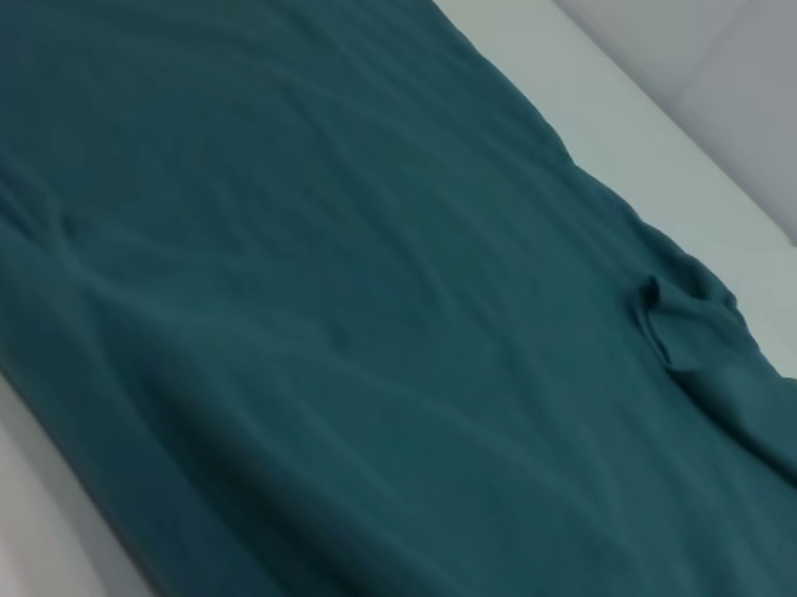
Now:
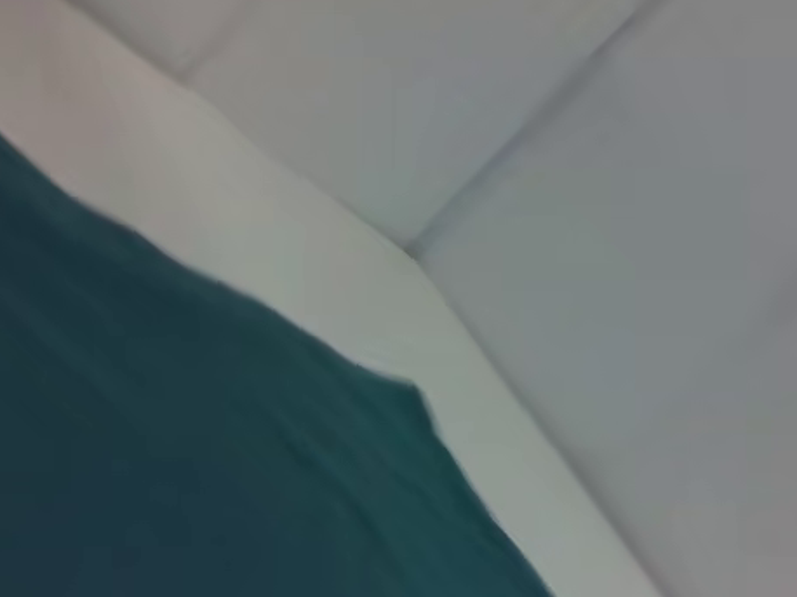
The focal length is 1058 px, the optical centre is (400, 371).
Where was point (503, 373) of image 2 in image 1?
[577, 17]
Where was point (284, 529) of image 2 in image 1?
[340, 174]
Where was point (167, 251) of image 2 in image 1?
out of view
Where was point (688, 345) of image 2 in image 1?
out of view
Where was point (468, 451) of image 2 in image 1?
[543, 94]
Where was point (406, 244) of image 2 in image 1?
out of view
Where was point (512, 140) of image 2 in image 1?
out of view
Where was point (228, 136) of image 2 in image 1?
out of view
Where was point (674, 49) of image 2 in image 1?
out of view
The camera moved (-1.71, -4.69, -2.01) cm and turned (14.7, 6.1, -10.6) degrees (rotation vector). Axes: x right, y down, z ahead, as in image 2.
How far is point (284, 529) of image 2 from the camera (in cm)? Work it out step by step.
Match in image 1: (340, 174)
Lens distortion: small
With the camera's turn undone = (340, 174) rotated by (-14.7, -6.1, 10.6) degrees = (240, 428)
Shift in y = 428 - 529 = -101 px
Pixels from centre = 428 - 371 = 57 px
Depth = (focal length * move down - pixels from centre * move ahead) / shift = (1058 * (-4.69) - 57 * (-2.01)) / (-101) = (-4962.02 - (-114.57)) / (-101) = -4847.45 / (-101) = 48.0 cm
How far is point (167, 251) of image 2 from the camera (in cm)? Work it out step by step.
Match in image 1: out of view, so can't triangulate
Depth ≈ 64.3 cm
